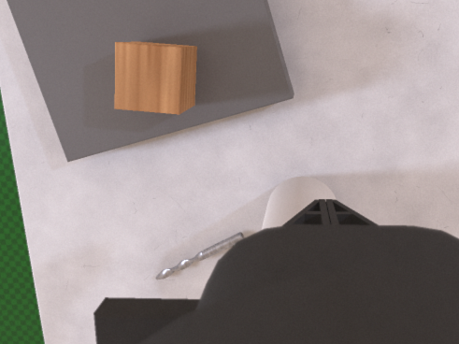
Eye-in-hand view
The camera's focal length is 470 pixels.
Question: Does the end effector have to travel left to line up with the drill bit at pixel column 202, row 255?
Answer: yes

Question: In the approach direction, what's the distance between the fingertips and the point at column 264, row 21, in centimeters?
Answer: Estimated 12.3 centimeters.

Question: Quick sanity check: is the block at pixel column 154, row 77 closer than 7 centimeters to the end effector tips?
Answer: no

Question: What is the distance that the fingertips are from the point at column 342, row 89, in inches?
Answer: Roughly 5.9 inches.

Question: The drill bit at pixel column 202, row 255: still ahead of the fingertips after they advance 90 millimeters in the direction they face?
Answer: yes

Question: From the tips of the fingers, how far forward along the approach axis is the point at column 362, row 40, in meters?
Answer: Roughly 0.147 meters ahead of the tips.

